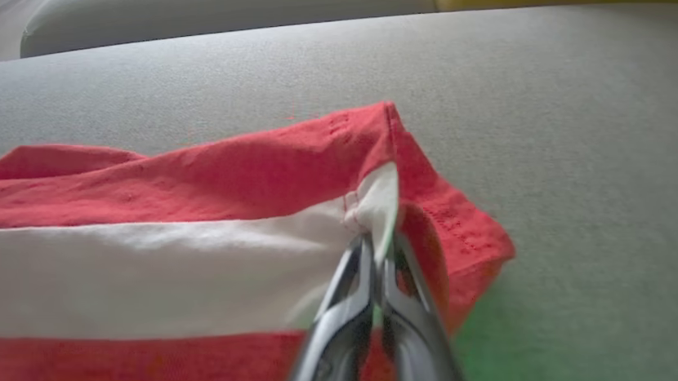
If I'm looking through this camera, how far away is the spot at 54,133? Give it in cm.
26.1 cm.
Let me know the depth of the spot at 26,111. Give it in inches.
11.4 in.
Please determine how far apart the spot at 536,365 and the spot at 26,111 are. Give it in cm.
34.1 cm.
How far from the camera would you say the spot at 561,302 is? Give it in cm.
14.4 cm.
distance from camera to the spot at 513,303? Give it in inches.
5.7 in.
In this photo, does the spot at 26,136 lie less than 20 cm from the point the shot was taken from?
No.
